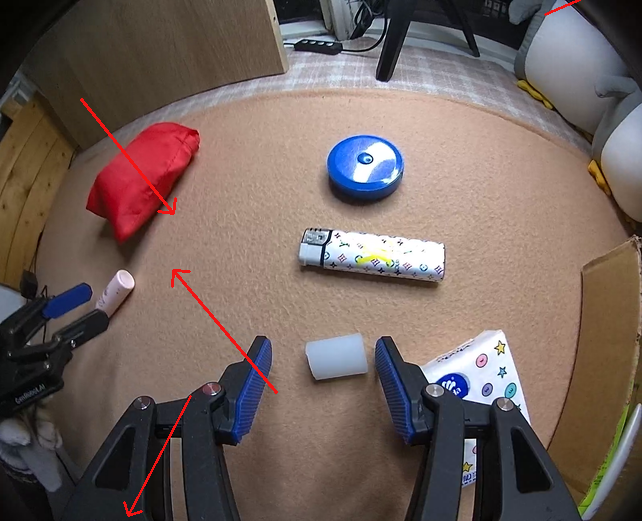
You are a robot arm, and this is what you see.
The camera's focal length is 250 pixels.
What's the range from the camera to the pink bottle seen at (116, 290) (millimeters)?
156 mm
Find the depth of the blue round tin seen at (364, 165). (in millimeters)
143 mm
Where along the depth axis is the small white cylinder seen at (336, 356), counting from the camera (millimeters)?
120 mm
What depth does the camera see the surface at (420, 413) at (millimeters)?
66 mm
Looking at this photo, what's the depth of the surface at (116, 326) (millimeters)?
167 mm
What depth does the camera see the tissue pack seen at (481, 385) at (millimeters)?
89 mm
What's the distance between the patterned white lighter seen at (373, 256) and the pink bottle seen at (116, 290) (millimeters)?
205 mm
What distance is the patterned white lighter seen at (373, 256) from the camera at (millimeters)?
131 mm
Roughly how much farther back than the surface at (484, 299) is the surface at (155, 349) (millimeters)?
29 mm
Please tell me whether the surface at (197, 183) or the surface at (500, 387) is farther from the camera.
The surface at (197, 183)
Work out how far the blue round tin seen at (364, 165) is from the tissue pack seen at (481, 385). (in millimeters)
140 mm
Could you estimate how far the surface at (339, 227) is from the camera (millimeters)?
150 mm
